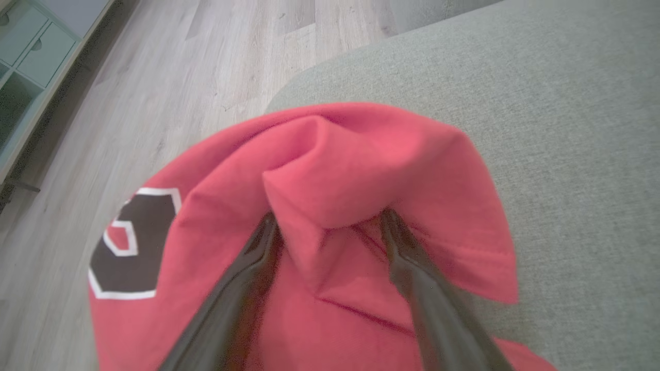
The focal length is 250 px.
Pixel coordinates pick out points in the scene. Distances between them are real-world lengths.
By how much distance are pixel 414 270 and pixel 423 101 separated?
163mm

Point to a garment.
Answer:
(361,155)

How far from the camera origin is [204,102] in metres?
0.98

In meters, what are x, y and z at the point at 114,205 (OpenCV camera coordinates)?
(-0.810, 0.033, 0.921)

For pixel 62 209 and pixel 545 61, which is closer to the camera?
pixel 545 61

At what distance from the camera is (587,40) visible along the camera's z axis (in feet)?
0.55

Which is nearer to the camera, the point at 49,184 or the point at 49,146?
the point at 49,184

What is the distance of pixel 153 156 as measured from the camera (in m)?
0.96

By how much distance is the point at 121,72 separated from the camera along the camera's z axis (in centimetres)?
140.2

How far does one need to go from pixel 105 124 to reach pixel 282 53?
98.6cm

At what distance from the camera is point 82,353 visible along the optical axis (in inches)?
27.59

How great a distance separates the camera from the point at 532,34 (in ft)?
0.62

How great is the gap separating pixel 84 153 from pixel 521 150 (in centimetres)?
166.3

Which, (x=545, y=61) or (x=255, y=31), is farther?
(x=255, y=31)

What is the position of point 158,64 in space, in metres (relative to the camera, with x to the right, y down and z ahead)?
(-0.892, -0.688, 1.269)

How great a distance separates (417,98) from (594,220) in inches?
5.37

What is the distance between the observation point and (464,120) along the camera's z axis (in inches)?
6.97

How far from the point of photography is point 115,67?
146.1 centimetres
